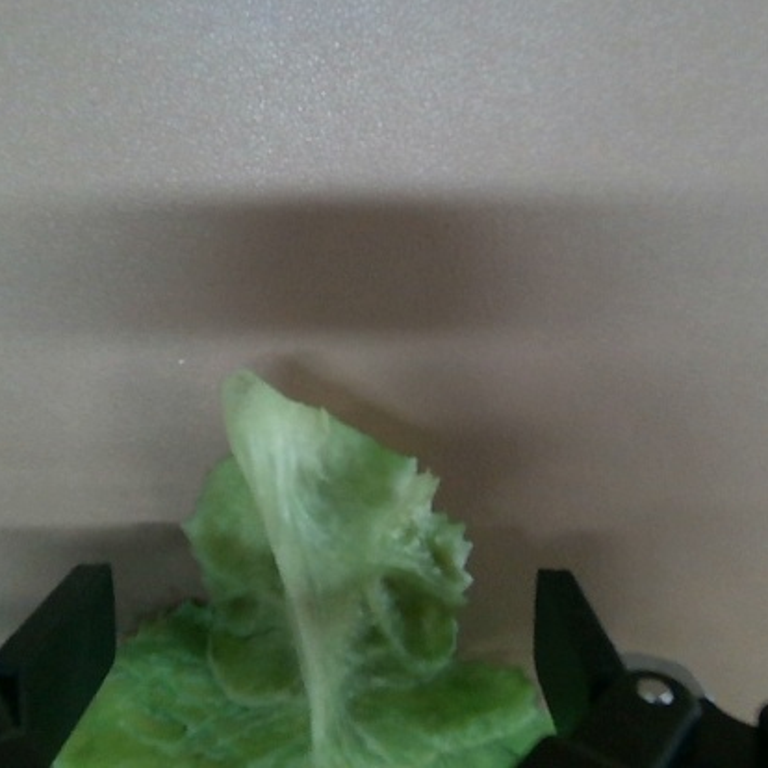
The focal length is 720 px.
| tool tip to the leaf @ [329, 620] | 0.7 inches |
